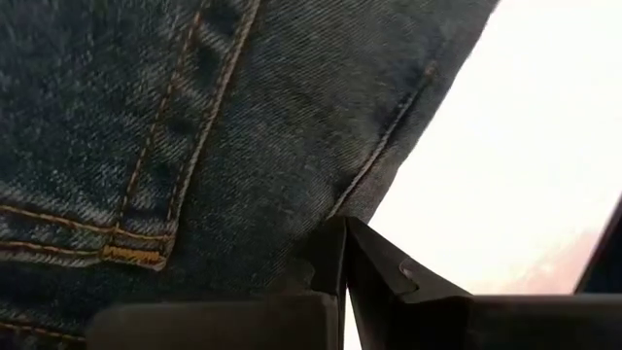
Question: How far away does the stitched back pocket at <146, 194> sit from the point where this was shot? I need it in metres. Reply in plain English.
Answer: Around 0.090 metres.

Question: What's the camera depth reading for the surface at <336, 291>? I need it in metres. Reply in plain English.
Answer: That's 0.062 metres.

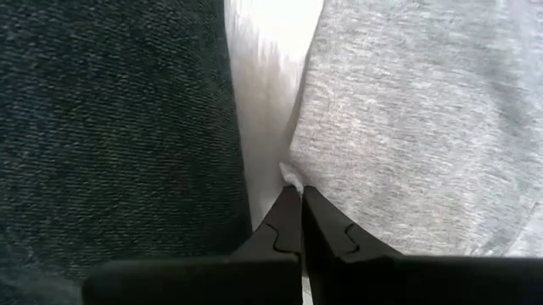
Question: How far away does the jeans at <111, 127> sit from the point where this was shot? I need it in metres. Reply in plain English.
Answer: Around 0.083 metres.

Question: What's the camera depth reading for the surface at <428, 174>? I need it in metres. Reply in plain English.
Answer: That's 0.118 metres.

